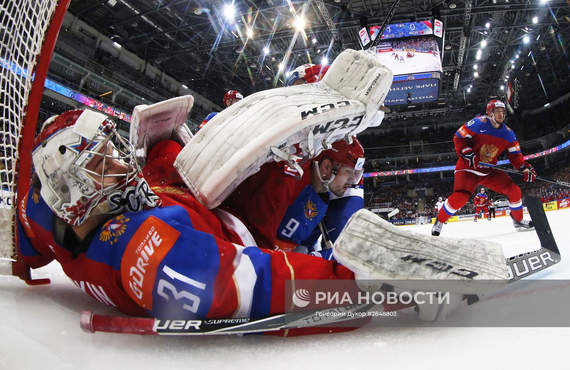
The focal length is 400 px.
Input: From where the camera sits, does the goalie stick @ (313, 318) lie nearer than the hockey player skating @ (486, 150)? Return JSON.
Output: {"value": true}
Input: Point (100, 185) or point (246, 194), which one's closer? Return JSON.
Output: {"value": "point (100, 185)"}
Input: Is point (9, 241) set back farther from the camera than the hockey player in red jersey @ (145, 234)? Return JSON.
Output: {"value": true}
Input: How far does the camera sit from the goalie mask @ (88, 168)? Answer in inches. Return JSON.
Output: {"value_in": 42.1}
